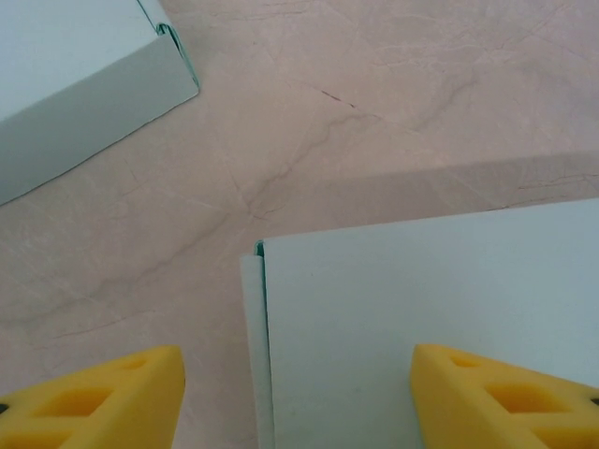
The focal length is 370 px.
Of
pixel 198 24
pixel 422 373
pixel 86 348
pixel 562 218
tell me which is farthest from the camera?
pixel 198 24

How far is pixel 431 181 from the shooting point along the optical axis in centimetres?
16.3

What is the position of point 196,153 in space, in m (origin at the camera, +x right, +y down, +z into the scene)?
(-0.046, -0.034, 0.172)

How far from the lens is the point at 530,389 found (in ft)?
0.229

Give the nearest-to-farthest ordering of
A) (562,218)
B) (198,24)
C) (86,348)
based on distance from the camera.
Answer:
(562,218) < (86,348) < (198,24)

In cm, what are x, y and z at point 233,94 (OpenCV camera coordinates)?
(-3.0, -6.4, 17.9)

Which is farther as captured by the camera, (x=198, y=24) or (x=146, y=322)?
(x=198, y=24)

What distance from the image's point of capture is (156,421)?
3.03 inches

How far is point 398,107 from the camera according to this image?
172 millimetres

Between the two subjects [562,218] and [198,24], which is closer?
[562,218]

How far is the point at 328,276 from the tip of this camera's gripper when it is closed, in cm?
3.0

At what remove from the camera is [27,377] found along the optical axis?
15.2cm

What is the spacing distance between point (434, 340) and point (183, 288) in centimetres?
10.2

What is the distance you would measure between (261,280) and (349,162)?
7.7 centimetres

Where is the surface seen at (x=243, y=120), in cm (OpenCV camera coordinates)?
(-2.4, -5.0, 17.5)

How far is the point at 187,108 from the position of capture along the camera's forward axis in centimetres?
17.8

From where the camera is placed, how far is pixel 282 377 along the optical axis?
10.3cm

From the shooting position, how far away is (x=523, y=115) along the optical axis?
0.552ft

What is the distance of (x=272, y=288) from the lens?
0.112 metres

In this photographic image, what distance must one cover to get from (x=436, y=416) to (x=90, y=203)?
0.533ft

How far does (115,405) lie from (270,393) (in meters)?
0.052

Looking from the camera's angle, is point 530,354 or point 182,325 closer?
point 530,354

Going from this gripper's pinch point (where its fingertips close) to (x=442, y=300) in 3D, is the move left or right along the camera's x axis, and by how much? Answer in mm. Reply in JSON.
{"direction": "right", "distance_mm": 43}

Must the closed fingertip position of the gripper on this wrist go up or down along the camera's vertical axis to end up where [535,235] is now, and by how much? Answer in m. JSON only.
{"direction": "up", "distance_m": 0.032}

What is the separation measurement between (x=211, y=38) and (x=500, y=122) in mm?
147

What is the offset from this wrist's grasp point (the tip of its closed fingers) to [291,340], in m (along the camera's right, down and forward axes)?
(-0.002, -0.002, 0.014)

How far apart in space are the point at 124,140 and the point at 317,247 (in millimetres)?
117
